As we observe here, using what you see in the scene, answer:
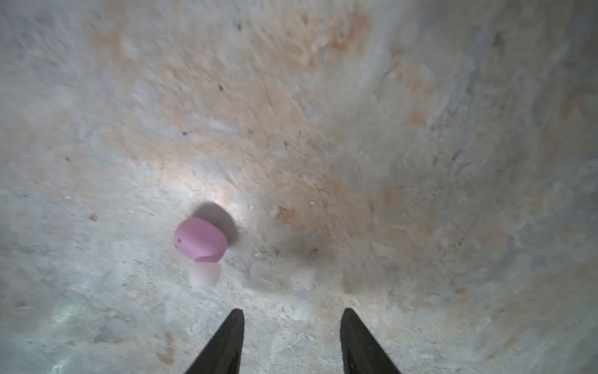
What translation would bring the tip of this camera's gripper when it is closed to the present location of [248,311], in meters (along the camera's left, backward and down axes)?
(0.023, -0.019, 0.007)

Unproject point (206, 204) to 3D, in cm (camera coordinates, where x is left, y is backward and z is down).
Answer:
(3.6, -9.1, 0.3)

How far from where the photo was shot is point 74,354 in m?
0.137

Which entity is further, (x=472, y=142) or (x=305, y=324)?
(x=305, y=324)

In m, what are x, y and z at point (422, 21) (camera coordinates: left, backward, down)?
(-0.041, -0.064, -0.051)

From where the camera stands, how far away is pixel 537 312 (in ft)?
0.347

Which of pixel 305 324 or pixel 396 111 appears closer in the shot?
pixel 396 111

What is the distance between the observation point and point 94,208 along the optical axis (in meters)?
0.094

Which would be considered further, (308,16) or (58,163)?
(58,163)

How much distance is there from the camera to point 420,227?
9.1cm

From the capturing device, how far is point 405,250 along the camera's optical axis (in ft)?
0.313

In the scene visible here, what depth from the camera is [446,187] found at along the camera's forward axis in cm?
8.4

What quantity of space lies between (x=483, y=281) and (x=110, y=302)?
0.638 ft

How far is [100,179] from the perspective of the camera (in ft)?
0.291

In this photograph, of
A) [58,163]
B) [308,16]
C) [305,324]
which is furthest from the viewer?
[305,324]

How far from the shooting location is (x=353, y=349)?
0.247 ft

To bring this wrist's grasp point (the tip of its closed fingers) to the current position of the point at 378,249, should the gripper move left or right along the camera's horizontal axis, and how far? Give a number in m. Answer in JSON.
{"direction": "right", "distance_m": 0.040}

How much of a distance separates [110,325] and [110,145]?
0.104 meters

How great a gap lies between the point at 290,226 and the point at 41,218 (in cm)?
11.6

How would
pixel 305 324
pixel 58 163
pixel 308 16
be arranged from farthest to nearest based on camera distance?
pixel 305 324 → pixel 58 163 → pixel 308 16

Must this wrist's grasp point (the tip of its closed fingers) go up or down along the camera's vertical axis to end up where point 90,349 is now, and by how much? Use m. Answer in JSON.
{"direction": "down", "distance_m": 0.039}

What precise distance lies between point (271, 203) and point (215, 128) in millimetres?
35

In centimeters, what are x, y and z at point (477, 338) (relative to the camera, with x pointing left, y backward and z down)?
(-10.3, -11.4, 7.1)

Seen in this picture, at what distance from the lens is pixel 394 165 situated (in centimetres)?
8.1

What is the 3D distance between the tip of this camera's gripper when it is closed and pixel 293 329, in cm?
2.9

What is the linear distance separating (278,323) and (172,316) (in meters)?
0.060

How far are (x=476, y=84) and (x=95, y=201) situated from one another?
15.5 centimetres
